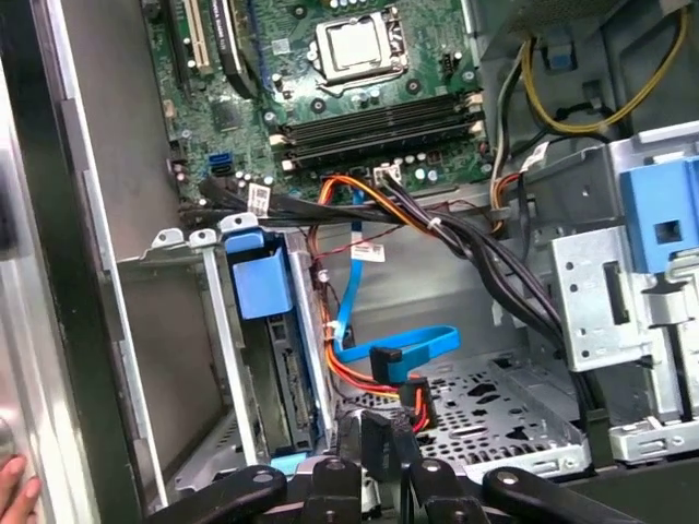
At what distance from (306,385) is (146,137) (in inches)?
8.53

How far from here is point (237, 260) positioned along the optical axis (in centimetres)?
19.9

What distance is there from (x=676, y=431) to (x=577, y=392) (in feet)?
0.13

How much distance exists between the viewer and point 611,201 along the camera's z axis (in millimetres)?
195

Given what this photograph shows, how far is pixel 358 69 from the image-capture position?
1.077ft

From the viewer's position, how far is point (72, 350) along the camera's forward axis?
0.18m

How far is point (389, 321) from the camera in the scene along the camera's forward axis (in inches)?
14.04

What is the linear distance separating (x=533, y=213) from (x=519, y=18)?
13.0 cm

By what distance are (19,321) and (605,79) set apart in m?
0.52

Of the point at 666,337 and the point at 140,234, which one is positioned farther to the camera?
the point at 140,234

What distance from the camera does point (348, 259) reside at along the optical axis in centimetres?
31.0

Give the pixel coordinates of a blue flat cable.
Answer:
(393, 346)

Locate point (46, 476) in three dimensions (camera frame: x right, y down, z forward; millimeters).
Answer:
(-259, 179, 368)

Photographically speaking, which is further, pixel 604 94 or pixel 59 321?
pixel 604 94

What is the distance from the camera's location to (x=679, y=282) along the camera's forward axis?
0.19 metres

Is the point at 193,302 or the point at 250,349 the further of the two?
the point at 193,302

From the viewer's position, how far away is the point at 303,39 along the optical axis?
33.3 cm

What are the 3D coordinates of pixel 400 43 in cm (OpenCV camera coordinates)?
(4.0, -17.2, 32.9)
